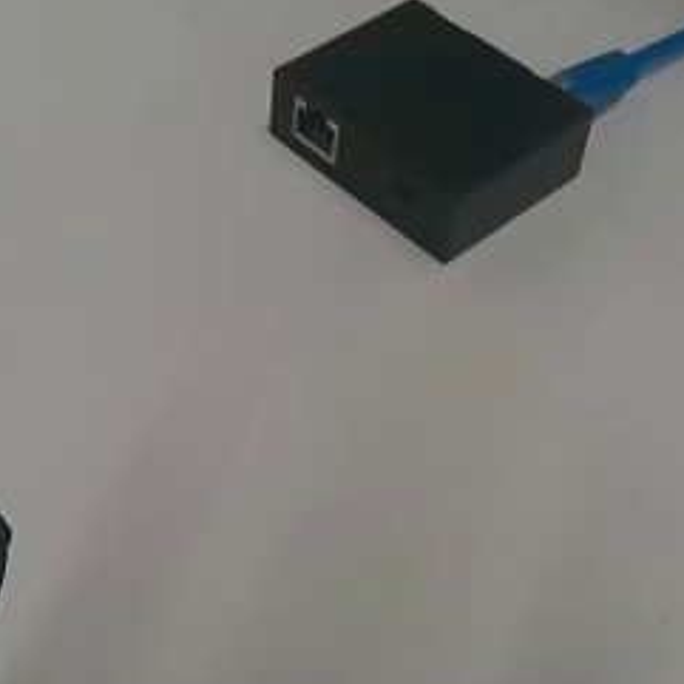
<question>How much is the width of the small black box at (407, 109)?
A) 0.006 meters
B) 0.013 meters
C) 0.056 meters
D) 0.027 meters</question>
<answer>C</answer>
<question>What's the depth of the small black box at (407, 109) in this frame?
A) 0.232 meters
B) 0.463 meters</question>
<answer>A</answer>
